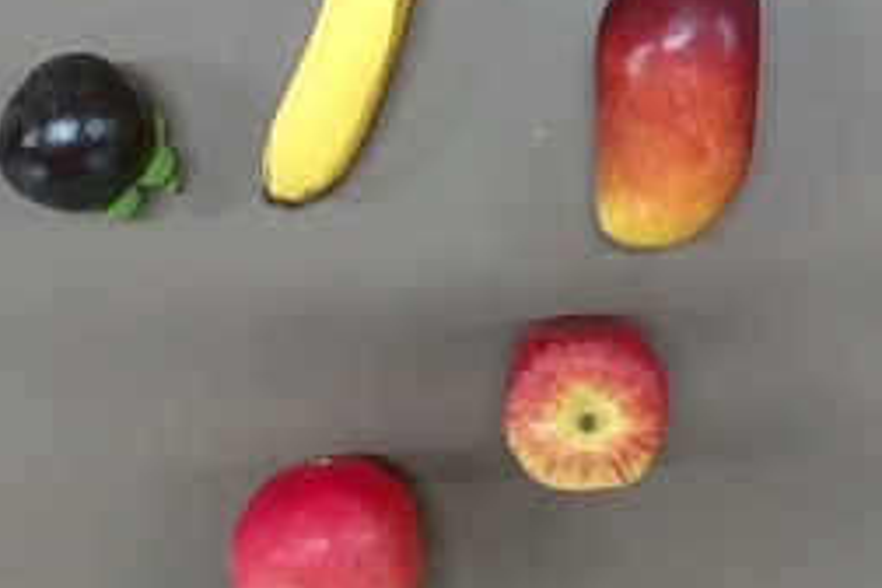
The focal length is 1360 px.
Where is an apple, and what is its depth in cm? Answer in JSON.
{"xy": [589, 397], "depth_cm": 51.3}
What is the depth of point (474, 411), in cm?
57.8
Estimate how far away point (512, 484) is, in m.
0.58
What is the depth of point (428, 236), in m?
0.57
